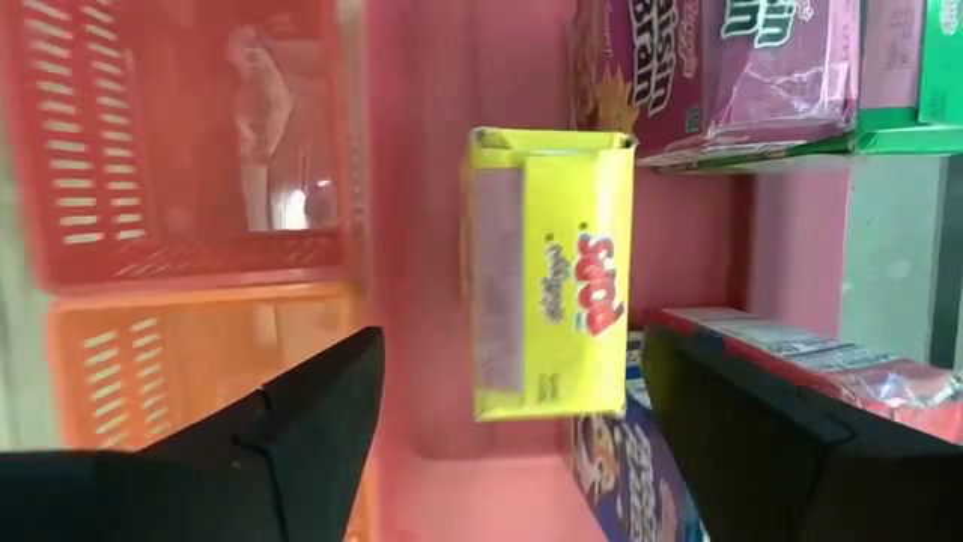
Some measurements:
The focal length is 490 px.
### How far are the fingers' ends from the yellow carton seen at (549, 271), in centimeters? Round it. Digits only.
2

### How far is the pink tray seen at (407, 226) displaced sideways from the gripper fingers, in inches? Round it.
2 left

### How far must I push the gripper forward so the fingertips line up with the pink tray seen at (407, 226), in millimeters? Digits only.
136

